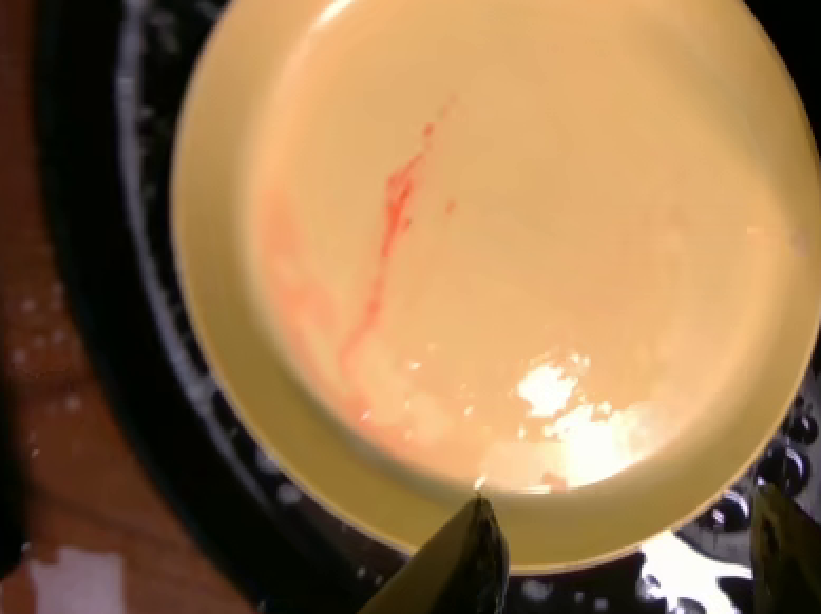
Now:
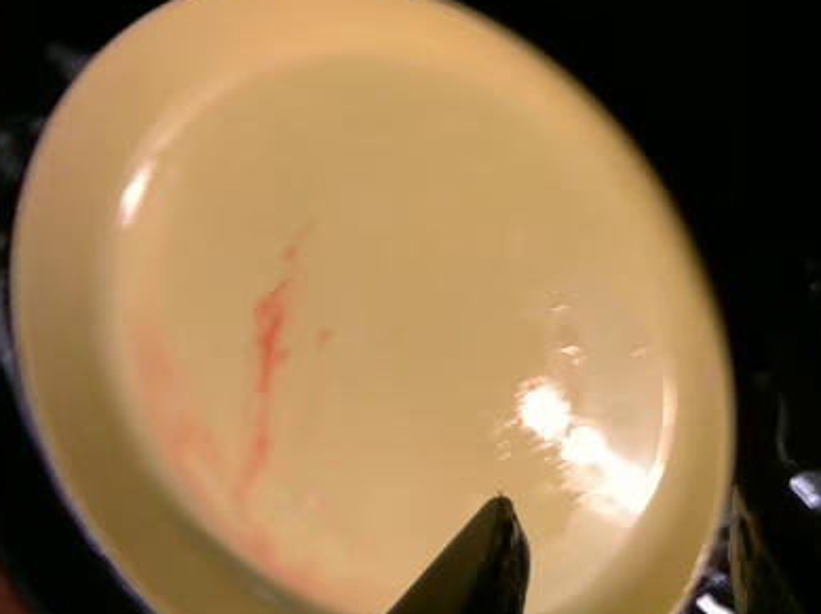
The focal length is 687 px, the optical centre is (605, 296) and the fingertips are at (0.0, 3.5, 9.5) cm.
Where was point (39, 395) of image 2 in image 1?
[180, 246]
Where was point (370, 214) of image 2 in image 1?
[509, 100]
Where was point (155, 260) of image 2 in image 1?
[297, 130]
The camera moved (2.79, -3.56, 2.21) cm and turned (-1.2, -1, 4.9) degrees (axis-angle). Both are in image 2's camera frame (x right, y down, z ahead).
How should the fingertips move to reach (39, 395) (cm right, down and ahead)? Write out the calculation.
Match in image 1: (180, 246)
Lens distortion: small
Without the rotation = (180, 246) rotated by (1.2, 1, -4.9) degrees = (193, 268)
Shift in x = 193 - 39 = 154 px
Pixels from centre = 193 - 605 = -412 px
Depth = (focal length * move right - pixels from centre * move ahead) / shift = (687 * 2.79 - (-412) * 2.21) / 154 = (1916.73 - (-910.52)) / 154 = 2827.25 / 154 = 18.4 cm
Right of the camera ≈ -15.4 cm
Down from the camera ≈ 2.7 cm
Offset = (right, down, depth) - fingertips = (-15.4, 2.7, 18.4) - (0.0, 3.5, 9.5) = (-15.4, -0.8, 8.9) cm
Would the fingertips close on that exact spot? no
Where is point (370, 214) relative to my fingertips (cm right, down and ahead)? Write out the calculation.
Match in image 1: (509, 100)
Lens distortion: small
Without the rotation = (509, 100) rotated by (1.2, 1, -4.9) degrees = (504, 93)
Shift in x = 504 - 370 = 134 px
Pixels from centre = 504 - 605 = -101 px
Depth = (focal length * move right - pixels from centre * move ahead) / shift = (687 * 2.79 - (-101) * 2.21) / 134 = (1916.73 - (-223.21)) / 134 = 2139.94 / 134 = 16.0 cm
Right of the camera = (x - centre x) * depth / focal length = (370 - 605) * 16.0 / 687 = -5.5 cm
Down from the camera = (y - centre y) * depth / focal length = (214 - 296) * 16.0 / 687 = -1.9 cm
Offset = (right, down, depth) - fingertips = (-5.5, -1.9, 16.0) - (0.0, 3.5, 9.5) = (-5.5, -5.4, 6.5) cm
Would the fingertips close on that exact spot? no
